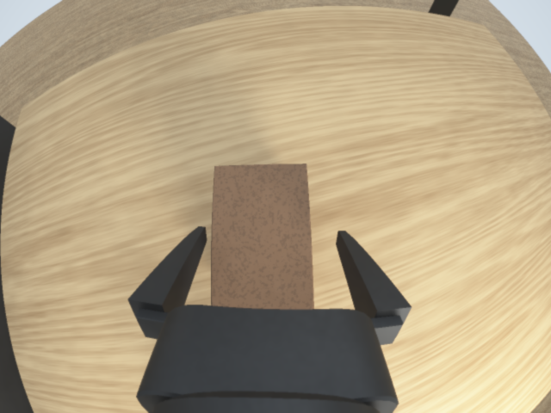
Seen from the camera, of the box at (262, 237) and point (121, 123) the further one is point (121, 123).
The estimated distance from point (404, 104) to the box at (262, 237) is 28 centimeters.
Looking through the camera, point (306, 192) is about 17 centimeters away.
